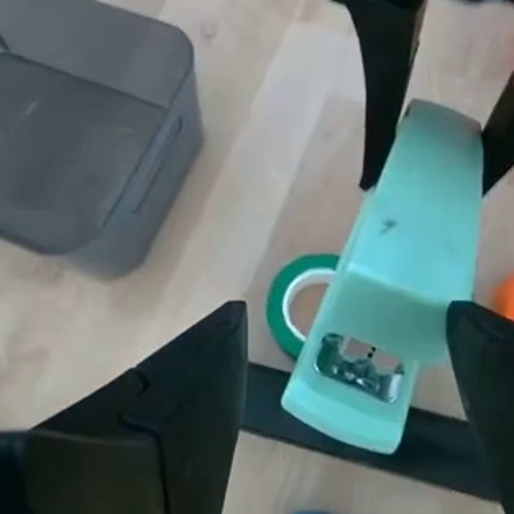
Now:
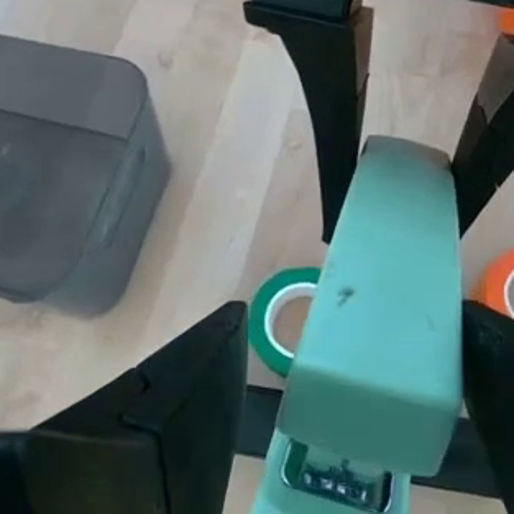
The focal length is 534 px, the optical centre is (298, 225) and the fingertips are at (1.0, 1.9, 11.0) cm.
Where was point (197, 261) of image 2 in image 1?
[221, 236]
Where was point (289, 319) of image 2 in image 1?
[306, 302]
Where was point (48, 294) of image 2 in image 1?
[69, 252]
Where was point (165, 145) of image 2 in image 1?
[200, 117]
